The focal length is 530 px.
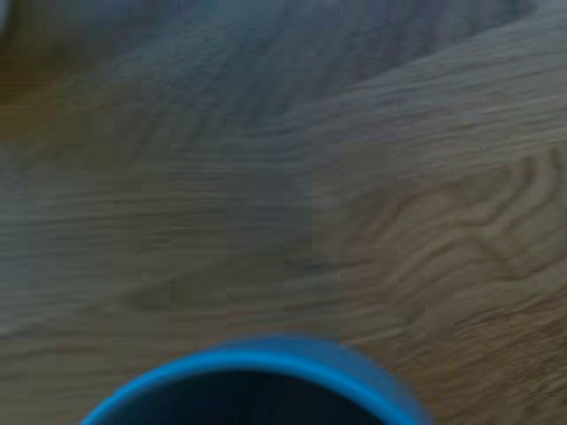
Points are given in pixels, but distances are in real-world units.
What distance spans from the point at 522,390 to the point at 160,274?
149 mm

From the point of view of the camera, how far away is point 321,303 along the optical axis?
0.214m

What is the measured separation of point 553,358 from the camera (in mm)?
201

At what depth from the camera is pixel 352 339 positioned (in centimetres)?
21.0

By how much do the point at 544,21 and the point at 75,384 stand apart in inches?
9.52

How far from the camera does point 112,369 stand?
224mm

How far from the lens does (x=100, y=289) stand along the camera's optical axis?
8.97 inches

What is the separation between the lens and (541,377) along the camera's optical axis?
0.200 meters

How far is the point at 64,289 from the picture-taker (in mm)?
230

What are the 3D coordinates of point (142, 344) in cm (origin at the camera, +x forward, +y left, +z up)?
(22.3, 6.2, -5.4)

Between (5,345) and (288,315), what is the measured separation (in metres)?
0.125

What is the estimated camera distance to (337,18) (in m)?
0.223

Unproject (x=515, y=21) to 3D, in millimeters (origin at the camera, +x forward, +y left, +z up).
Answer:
(212, -89, 77)

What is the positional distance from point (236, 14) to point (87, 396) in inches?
6.83

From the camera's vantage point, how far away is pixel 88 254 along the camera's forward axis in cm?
23.0

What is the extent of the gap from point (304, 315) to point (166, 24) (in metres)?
0.139

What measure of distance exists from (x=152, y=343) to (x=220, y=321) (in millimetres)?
30

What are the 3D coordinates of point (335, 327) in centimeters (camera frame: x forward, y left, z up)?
(21.2, -1.8, -4.5)
